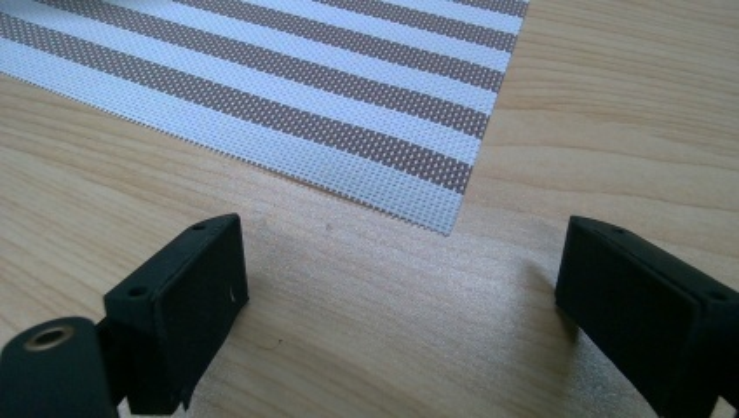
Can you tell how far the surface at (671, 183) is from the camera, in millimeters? 119 millimeters.
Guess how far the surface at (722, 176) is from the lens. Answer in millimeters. 120 millimeters.
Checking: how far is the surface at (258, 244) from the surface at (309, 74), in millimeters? 68 millimeters.
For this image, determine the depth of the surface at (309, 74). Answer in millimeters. 139 millimeters.
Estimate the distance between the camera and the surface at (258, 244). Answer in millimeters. 108 millimeters.
